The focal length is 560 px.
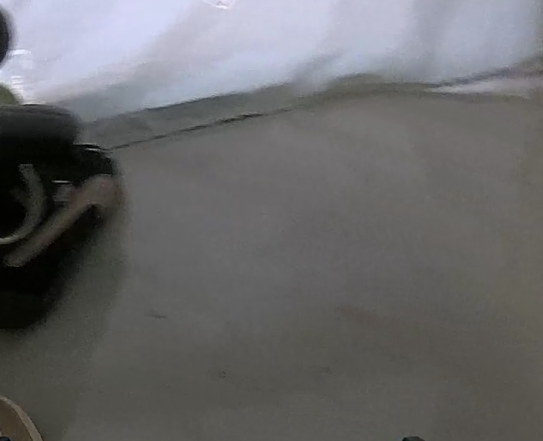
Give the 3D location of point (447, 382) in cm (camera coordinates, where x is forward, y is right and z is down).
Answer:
(31.5, 10.6, 9.3)

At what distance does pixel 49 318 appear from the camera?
0.40m

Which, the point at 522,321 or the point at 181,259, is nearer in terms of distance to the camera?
the point at 522,321

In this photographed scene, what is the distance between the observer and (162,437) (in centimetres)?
30.7

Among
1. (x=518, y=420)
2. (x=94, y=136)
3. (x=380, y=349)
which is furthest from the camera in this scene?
(x=94, y=136)

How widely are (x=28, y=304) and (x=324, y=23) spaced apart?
16.83 inches

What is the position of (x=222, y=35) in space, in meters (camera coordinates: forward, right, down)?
(0.596, -0.049, -0.204)

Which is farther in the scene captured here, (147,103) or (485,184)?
(147,103)

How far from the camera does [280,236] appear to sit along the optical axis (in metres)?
0.45

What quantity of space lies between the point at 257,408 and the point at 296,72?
0.42 m

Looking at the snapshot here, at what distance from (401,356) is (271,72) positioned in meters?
0.39

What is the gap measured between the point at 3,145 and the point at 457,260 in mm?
363

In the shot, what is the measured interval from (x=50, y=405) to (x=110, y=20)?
40.8cm

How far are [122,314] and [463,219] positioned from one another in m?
0.28

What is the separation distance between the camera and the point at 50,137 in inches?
18.00

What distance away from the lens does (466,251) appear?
41.1cm

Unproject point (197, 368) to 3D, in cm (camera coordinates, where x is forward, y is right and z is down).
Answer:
(34.7, -4.6, 9.4)

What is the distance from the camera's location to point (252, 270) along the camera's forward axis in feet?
1.38

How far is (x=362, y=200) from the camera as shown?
47.8 centimetres

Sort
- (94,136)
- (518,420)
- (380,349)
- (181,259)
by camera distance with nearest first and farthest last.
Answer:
(518,420) → (380,349) → (181,259) → (94,136)

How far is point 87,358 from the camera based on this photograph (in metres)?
0.36

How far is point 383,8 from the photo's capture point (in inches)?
23.64

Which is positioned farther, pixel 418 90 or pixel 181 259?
pixel 418 90
